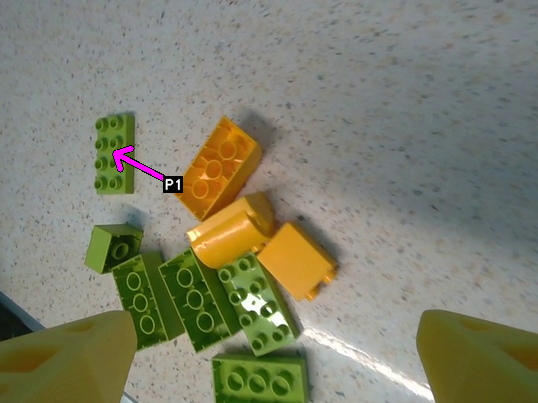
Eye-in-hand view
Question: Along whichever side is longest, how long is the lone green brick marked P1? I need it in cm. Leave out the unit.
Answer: 6

